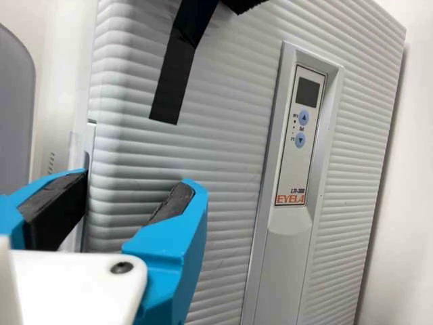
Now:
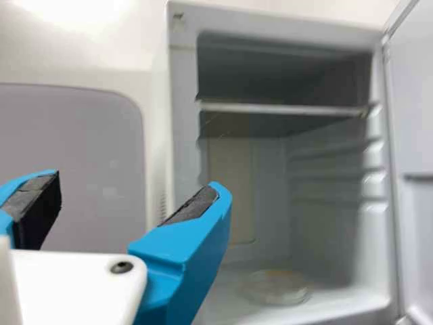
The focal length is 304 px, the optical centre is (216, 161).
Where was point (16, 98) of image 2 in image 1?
out of view
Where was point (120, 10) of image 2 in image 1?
out of view
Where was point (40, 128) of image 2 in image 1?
out of view
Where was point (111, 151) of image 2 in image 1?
out of view
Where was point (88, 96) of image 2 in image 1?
out of view
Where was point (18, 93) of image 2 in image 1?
out of view
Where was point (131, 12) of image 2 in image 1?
out of view
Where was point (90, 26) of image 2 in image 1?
out of view
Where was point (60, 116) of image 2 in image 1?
out of view
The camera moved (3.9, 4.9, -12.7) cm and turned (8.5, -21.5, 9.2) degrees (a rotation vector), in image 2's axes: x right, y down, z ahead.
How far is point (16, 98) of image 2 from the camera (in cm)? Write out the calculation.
In image 1: out of view, so can't triangulate
Estimated depth ≈ 33.2 cm
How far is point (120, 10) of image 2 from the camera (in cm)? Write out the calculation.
In image 1: out of view, so can't triangulate
Estimated depth ≈ 36.8 cm
